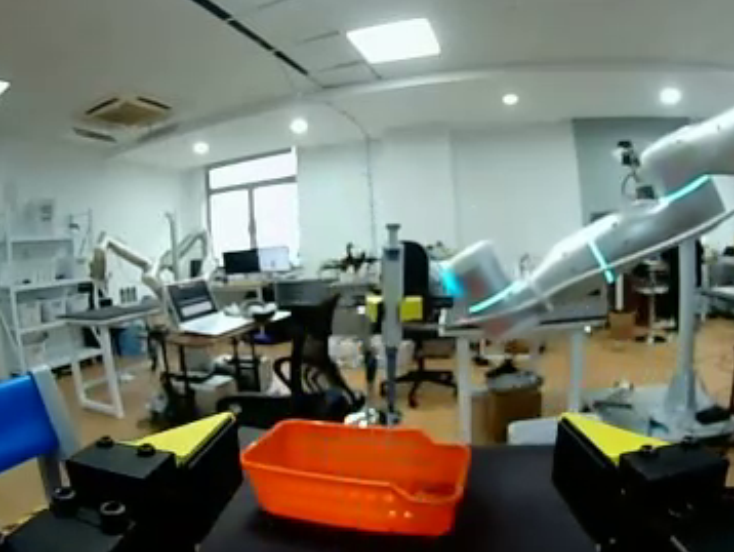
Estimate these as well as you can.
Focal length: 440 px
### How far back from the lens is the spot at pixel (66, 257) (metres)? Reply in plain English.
About 4.07 meters from the camera.

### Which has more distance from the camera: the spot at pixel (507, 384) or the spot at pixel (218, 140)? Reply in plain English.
The spot at pixel (218, 140) is more distant.

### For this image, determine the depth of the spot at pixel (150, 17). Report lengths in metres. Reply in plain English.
2.10 meters.

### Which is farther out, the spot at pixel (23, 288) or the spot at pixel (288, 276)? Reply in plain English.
The spot at pixel (288, 276) is the farther one.

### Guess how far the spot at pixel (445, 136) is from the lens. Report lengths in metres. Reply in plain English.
It's 5.06 meters away.

